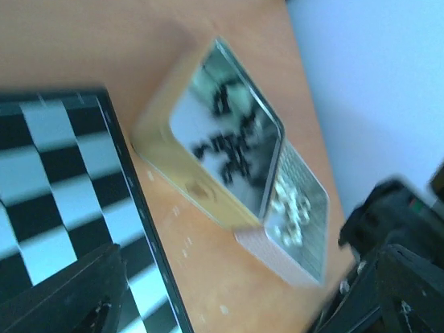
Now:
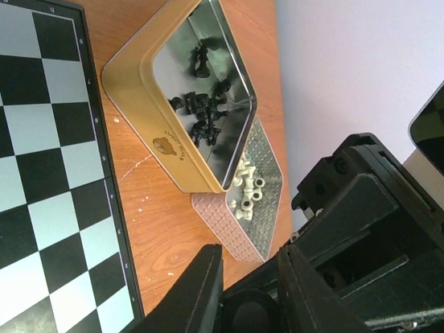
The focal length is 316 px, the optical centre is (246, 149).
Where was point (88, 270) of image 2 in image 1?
[140, 318]
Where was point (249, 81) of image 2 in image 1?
[272, 110]
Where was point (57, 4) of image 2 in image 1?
[82, 89]
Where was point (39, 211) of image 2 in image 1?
hidden
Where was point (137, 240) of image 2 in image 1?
[185, 283]
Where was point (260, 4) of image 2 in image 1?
[275, 30]
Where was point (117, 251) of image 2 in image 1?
[166, 296]
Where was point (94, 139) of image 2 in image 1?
[130, 197]
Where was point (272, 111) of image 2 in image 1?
[307, 129]
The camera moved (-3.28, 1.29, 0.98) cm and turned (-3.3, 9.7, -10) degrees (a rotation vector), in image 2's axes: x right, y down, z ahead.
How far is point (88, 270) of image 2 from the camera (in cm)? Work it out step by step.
In image 1: (140, 318)
Lens distortion: small
Without the rotation = (140, 318) rotated by (3.3, -9.7, 10) degrees = (52, 281)
Disparity in x = 52 - 88 = -36 px
Pixels from centre = 52 - 246 = -194 px
Depth = (focal length × move right - pixels from centre × move ahead) / disparity = (316 × (-3.28) - (-194) × 0.98) / (-36) = (-1036.48 - (-190.12)) / (-36) = -846.36 / (-36) = 23.5 cm
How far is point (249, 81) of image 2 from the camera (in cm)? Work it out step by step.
In image 1: (272, 110)
Lens distortion: small
Without the rotation = (272, 110) rotated by (3.3, -9.7, 10) degrees = (227, 92)
Disparity in x = 227 - 249 = -22 px
Pixels from centre = 227 - 246 = -19 px
Depth = (focal length × move right - pixels from centre × move ahead) / disparity = (316 × (-3.28) - (-19) × 0.98) / (-22) = (-1036.48 - (-18.62)) / (-22) = -1017.86 / (-22) = 46.3 cm
